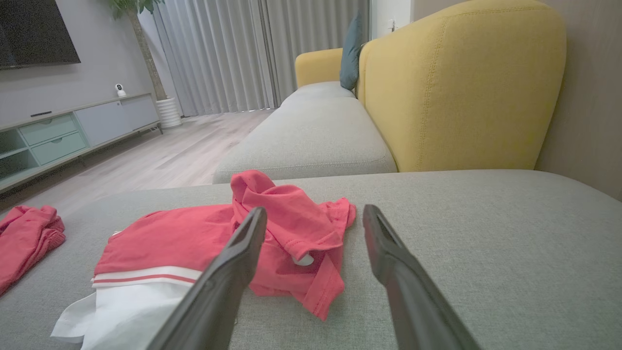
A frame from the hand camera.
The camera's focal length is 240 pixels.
Operator: What is the distance between the camera and the spot at (63, 32) (centimetres)? Just the number.
Robot: 204.8
Operator: What's the range from the camera to the spot at (441, 61) (centimetres)? Just the number.
Robot: 48.8
Operator: So how far away from us is the spot at (204, 71) in this picture (centimetres)? Just the number.
Robot: 362.7
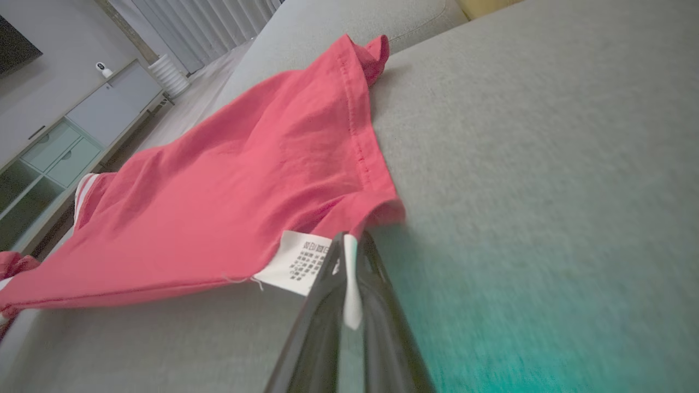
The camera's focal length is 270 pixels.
Operator: What is the distance between the camera and the spot at (256, 117) (centimetres)? Just the number.
Robot: 25.3
Operator: What's the range from the camera to the spot at (268, 354) (centimetres)? Just the number.
Robot: 12.5
Operator: So how far away from us is the spot at (487, 260) in this picture (centimetres)? Just the number.
Robot: 10.7
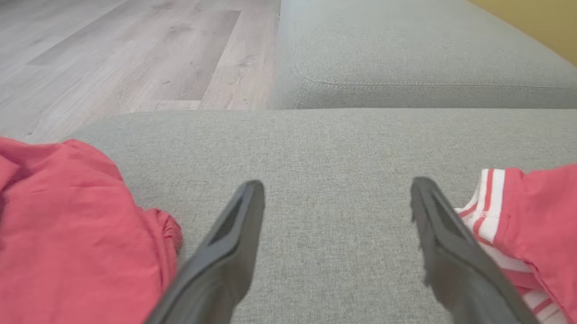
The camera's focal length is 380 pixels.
Operator: What is the distance between the camera and the spot at (84, 27) (centimetres)? Just the number.
Robot: 196.1
Operator: What's the range from the camera to the spot at (142, 3) (centimetres)? Just the number.
Robot: 240.6
Operator: So how far away from us is the spot at (529, 185) in this picture (centimetres)? Just the number.
Robot: 20.9
